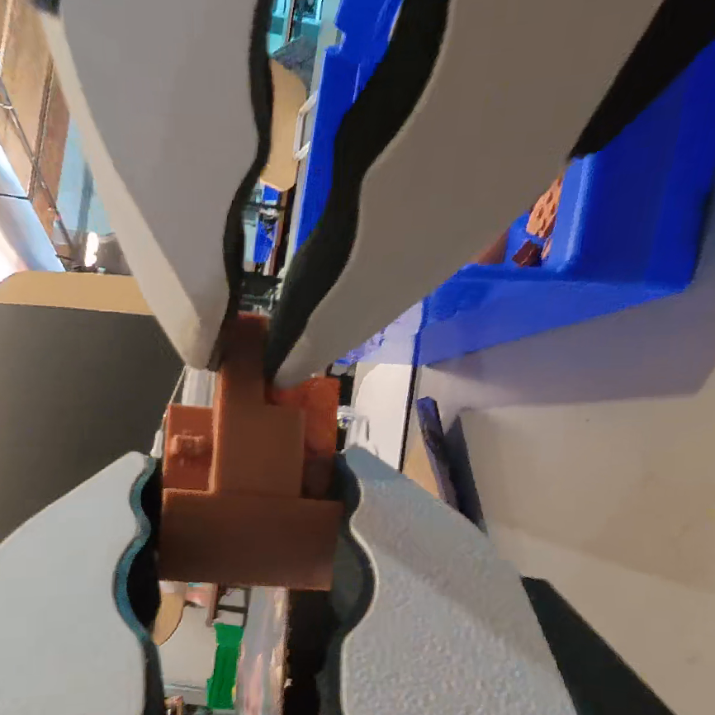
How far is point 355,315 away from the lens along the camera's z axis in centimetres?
10.5

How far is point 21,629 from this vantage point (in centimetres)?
7.3

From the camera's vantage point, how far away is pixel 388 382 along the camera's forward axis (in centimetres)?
56.0

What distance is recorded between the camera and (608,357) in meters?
0.277

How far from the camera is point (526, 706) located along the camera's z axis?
7.2cm

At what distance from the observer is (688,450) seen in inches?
8.74

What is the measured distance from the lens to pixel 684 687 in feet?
0.630

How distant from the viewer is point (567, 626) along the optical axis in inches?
3.36

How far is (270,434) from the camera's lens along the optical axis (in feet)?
0.386
